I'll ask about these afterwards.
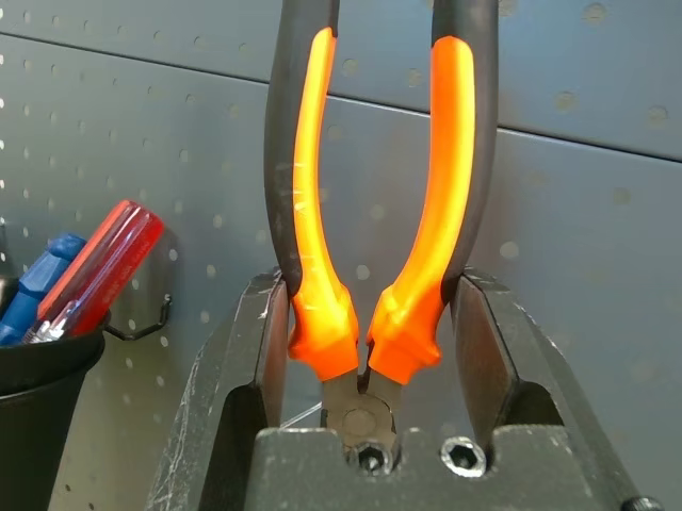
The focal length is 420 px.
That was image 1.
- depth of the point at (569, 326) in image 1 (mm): 136
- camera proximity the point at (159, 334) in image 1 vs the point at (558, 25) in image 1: point at (558, 25) in image 1
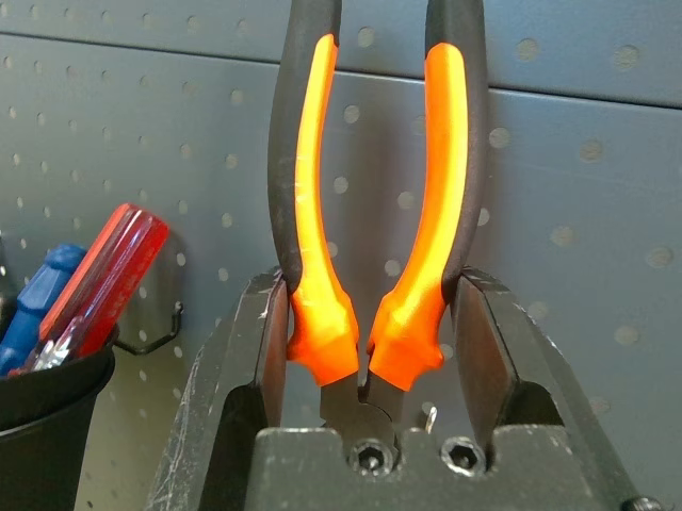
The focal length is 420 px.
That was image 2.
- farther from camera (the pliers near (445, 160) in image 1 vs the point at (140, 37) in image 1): point at (140, 37) in image 1
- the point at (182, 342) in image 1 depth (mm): 219
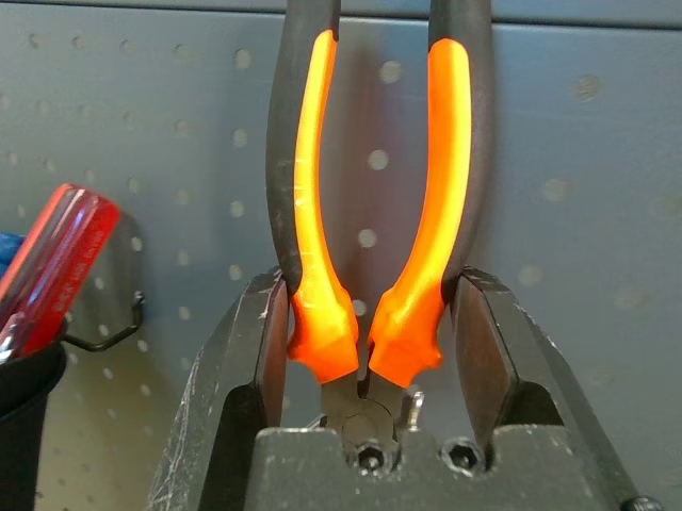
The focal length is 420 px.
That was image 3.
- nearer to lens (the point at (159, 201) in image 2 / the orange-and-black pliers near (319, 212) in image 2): orange-and-black pliers near (319, 212) in image 2
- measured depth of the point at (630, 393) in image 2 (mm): 126
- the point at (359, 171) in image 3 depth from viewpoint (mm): 133
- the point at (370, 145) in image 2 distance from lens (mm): 148
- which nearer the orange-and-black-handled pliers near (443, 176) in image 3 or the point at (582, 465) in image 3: point at (582, 465) in image 3
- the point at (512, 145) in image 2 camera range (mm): 128
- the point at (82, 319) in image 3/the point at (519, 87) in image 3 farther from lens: point at (82, 319) in image 3
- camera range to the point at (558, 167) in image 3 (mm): 111
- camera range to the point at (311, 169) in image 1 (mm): 116
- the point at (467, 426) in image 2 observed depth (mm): 152
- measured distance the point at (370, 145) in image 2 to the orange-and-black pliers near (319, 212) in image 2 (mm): 42
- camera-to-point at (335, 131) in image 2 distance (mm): 152
